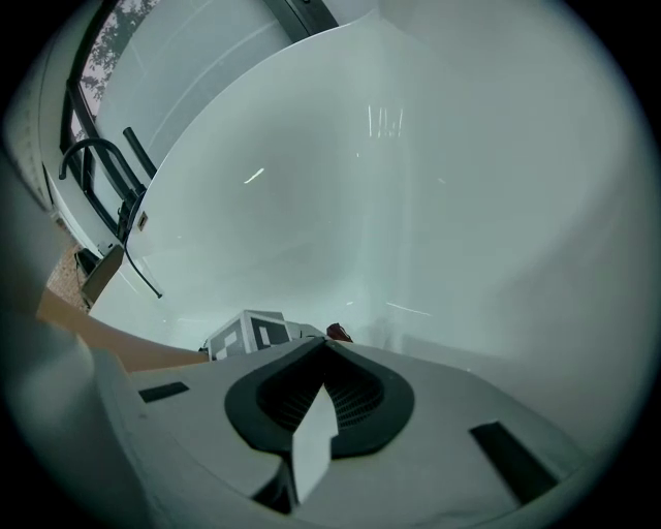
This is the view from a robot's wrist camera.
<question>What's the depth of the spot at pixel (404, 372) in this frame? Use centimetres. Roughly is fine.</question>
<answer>around 6 centimetres</answer>
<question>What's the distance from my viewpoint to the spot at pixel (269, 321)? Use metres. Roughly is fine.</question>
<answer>around 0.15 metres</answer>
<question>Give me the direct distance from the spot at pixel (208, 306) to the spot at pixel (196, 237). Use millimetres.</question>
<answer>around 214 millimetres</answer>
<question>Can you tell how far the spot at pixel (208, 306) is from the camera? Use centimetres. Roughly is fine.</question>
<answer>around 38 centimetres</answer>
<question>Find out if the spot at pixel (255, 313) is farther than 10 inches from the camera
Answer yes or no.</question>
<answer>no</answer>
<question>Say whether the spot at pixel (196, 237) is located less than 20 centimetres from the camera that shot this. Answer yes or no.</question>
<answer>no</answer>
